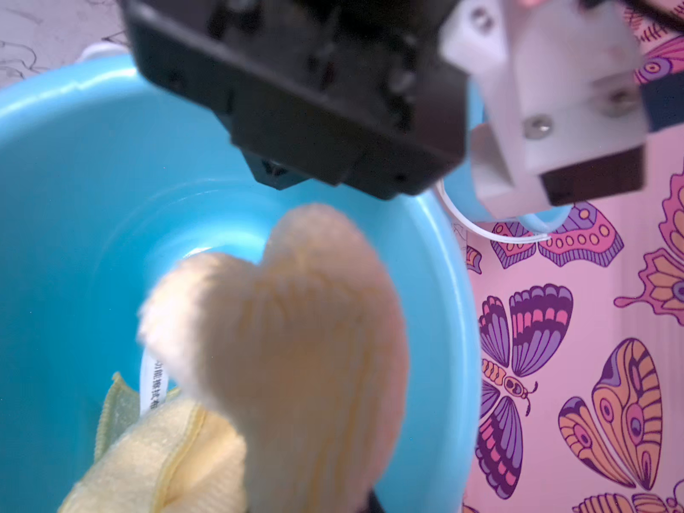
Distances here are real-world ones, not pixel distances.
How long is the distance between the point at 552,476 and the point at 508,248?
0.36m

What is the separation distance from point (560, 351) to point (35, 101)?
652 mm

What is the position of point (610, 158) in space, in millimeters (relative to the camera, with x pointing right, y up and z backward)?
(75, 26, -89)

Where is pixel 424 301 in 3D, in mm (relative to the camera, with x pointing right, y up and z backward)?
(35, -18, -128)

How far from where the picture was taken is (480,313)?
2.007ft

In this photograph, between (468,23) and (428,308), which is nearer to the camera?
(468,23)

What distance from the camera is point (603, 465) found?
0.47 meters

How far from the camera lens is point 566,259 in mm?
511

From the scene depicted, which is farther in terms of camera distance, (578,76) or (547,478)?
(547,478)

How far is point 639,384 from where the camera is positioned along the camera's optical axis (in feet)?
1.47

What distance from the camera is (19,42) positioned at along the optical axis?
0.664ft

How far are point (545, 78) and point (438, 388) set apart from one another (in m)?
0.10

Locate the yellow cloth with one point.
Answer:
(287, 355)

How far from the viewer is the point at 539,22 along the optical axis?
74 millimetres

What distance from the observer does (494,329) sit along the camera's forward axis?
1.938 ft

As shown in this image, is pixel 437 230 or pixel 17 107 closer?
pixel 17 107

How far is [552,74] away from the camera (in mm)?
82

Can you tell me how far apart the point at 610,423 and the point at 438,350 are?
52.9 cm
